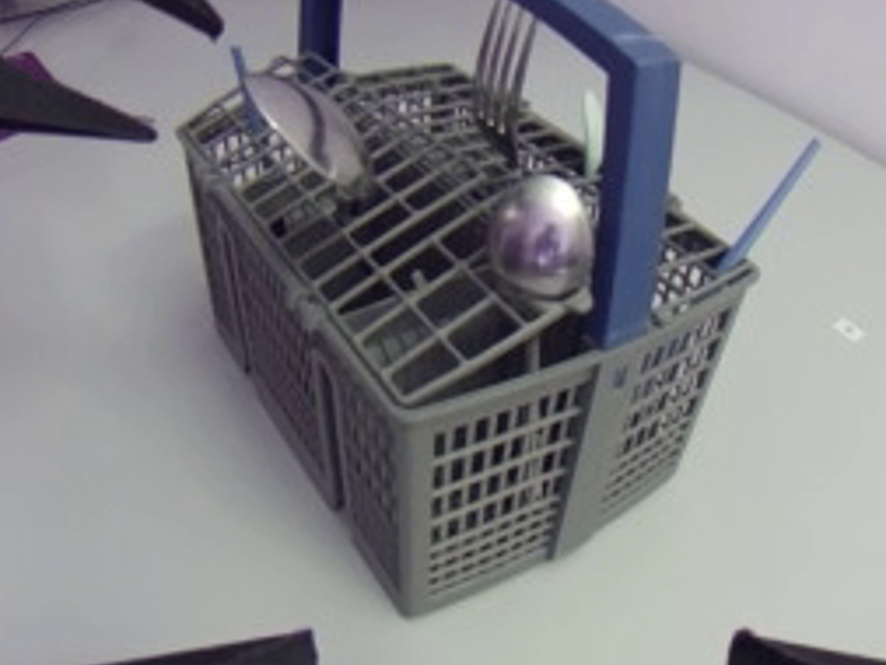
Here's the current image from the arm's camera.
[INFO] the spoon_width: 1.1 in
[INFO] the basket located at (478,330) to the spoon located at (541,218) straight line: 1.5 in
